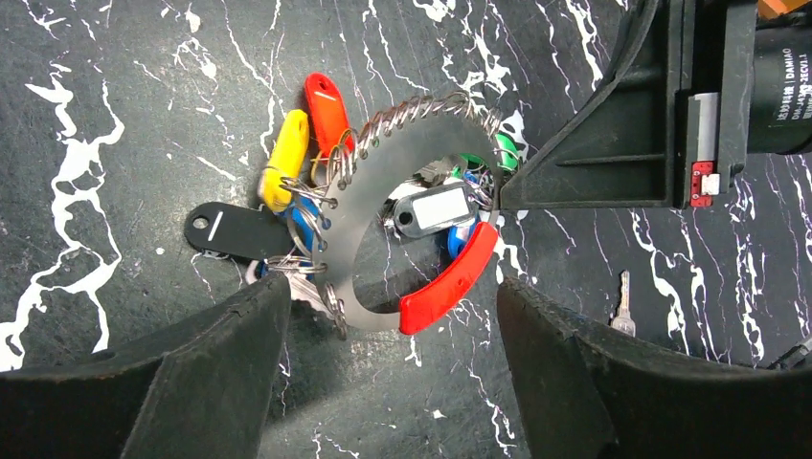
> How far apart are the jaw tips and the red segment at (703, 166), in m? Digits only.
0.146
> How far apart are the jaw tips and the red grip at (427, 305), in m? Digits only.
0.044
